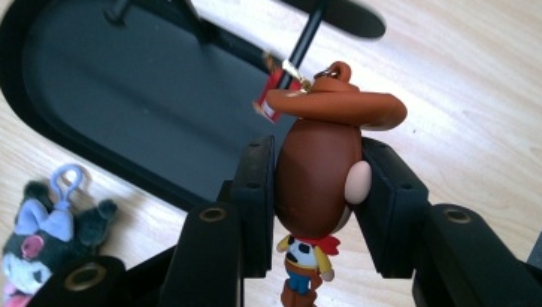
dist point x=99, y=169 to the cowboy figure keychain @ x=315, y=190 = 0.280 m
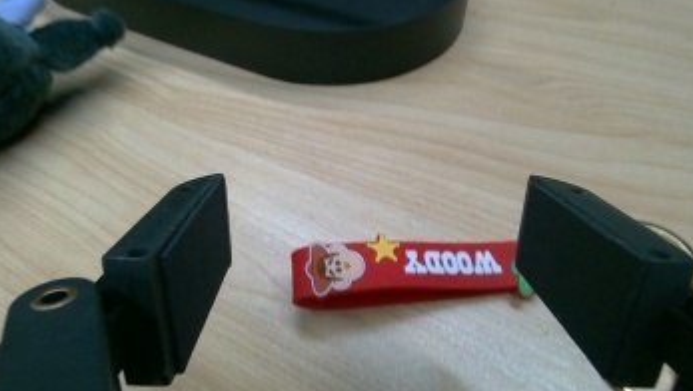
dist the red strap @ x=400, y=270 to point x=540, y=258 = 0.048 m
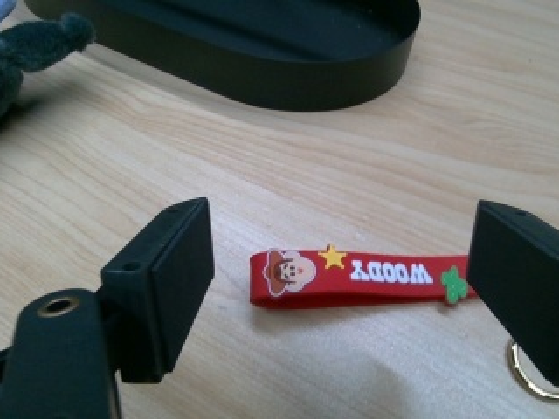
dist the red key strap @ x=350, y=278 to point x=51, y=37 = 0.179 m
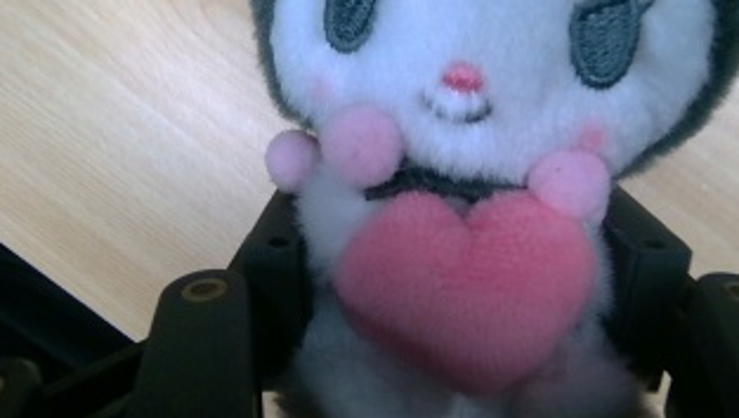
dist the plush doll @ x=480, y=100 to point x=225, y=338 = 0.041 m
